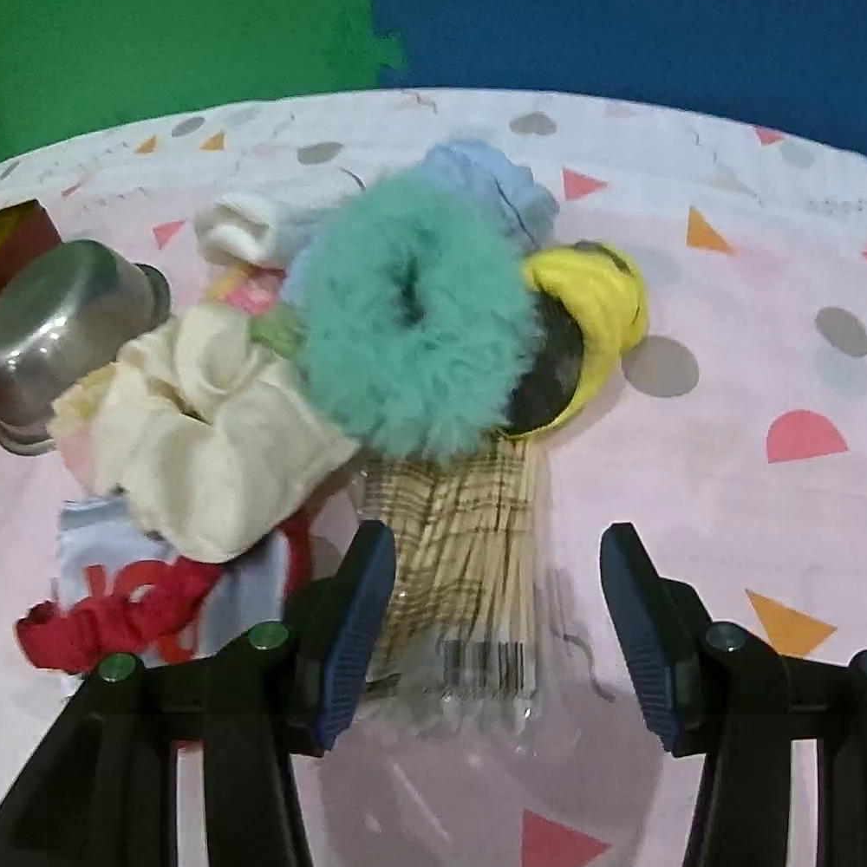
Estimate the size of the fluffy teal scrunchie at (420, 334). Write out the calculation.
Physical size ≈ 7.4 cm
Opposite edges: (306, 272), (523, 373)
Size in pixels = √((523 − 306)² + (373 − 272)²) = 239 px
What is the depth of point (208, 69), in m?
0.36
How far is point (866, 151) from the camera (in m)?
0.33
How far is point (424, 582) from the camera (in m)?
0.14
